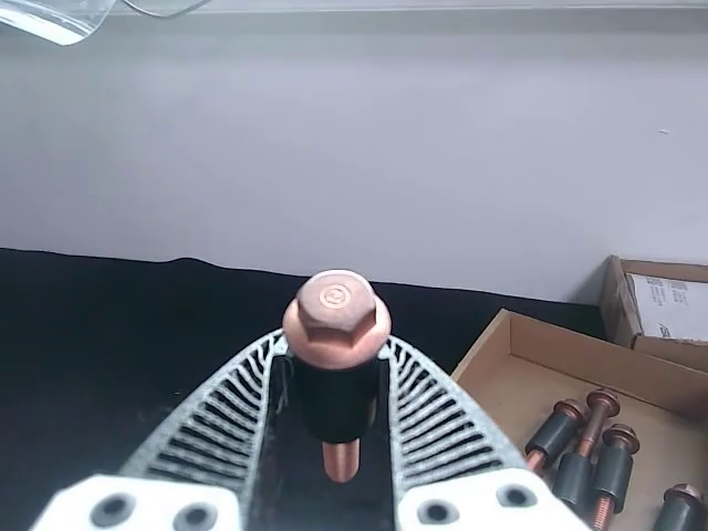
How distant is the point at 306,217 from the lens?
0.478 metres

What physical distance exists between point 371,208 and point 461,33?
161mm

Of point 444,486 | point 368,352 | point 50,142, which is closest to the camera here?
point 444,486

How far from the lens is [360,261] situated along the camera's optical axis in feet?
1.595

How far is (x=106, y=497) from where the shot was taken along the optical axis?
0.074 m

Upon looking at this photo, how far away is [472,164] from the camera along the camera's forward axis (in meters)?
0.416

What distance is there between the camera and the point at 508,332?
383 mm

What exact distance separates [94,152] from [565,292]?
468mm

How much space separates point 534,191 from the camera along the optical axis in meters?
0.415

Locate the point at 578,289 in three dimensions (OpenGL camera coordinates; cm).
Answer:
(20.1, -2.7, -44.4)

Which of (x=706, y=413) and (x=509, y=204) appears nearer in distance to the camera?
(x=706, y=413)

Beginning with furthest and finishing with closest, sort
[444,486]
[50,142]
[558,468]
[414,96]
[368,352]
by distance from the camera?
[50,142], [414,96], [558,468], [368,352], [444,486]

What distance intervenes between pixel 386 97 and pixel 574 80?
0.140m

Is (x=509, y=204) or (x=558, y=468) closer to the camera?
(x=558, y=468)

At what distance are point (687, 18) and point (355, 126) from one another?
0.794ft

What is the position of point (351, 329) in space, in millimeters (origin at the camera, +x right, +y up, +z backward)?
(0, -15, -107)

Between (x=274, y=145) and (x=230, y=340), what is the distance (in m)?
0.178

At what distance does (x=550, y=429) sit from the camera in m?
0.315

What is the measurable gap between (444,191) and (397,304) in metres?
0.116

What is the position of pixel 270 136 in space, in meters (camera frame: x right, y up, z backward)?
(-0.070, 0.108, -0.448)

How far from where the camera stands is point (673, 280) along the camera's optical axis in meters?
0.409

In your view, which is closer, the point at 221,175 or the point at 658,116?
the point at 658,116

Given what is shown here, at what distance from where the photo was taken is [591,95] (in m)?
0.370
